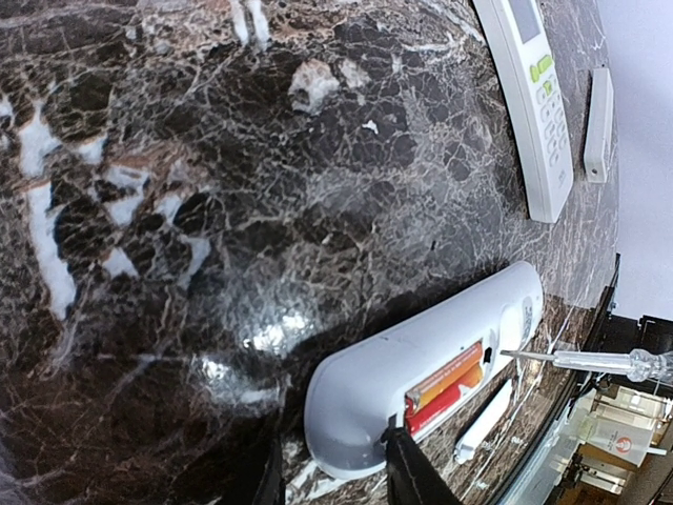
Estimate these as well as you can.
(1) From the gripper's fingertips, what is the position of the orange battery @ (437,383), in inches? Axes: x right, y up, z backward.
Solution: (1.3, 0.5, -0.5)
(2) With x right, y up, z backward as the camera axes, give the position of the white remote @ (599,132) relative to the gripper's fingertips in inches.
Solution: (9.8, 6.6, -6.4)
